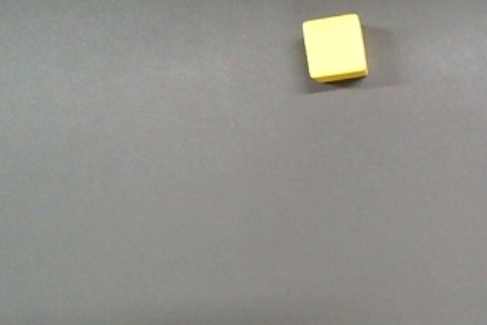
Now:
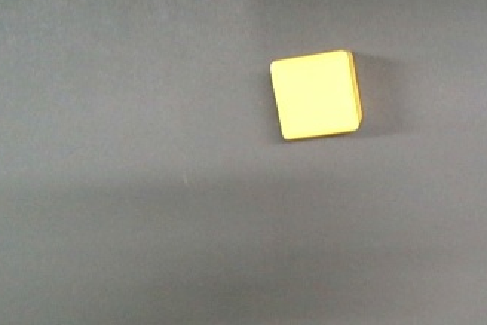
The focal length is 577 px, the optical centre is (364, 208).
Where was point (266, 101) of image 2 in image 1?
[296, 62]
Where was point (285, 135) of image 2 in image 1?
[312, 75]
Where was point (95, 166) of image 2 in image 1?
[163, 113]
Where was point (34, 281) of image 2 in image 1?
[106, 207]
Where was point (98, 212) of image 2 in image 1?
[162, 150]
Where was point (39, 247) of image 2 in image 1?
[113, 178]
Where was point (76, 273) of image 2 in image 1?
[140, 200]
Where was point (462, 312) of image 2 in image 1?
[447, 230]
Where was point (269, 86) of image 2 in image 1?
[298, 51]
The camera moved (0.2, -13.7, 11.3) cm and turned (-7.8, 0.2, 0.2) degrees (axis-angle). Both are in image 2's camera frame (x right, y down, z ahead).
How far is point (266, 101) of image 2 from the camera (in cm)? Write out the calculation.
Match in image 1: (296, 62)
Lens distortion: small
Corrected for the turn = (296, 62) rotated by (7.8, -0.2, -0.2) degrees = (290, -25)
Disparity in y = -25 − 101 = -126 px
Pixels from centre = -25 − 208 = -233 px
Depth = (focal length × move down − pixels from centre × move ahead) / disparity = (577 × (-13.7) − (-233) × 11.3) / (-126) = (-7904.9 − (-2632.9)) / (-126) = -5272 / (-126) = 41.8 cm
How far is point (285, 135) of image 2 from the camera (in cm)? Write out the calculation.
Match in image 1: (312, 75)
Lens distortion: small
Corrected for the turn = (312, 75) rotated by (7.8, -0.2, -0.2) degrees = (307, -11)
Disparity in y = -11 − 135 = -146 px
Pixels from centre = -11 − 208 = -219 px
Depth = (focal length × move down − pixels from centre × move ahead) / disparity = (577 × (-13.7) − (-219) × 11.3) / (-146) = (-7904.9 − (-2474.7)) / (-146) = -5430.2 / (-146) = 37.2 cm
